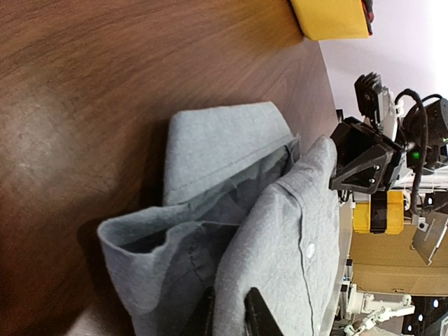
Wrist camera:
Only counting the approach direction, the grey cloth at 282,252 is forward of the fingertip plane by 47 mm.
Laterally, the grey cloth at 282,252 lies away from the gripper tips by 32 mm to the right.
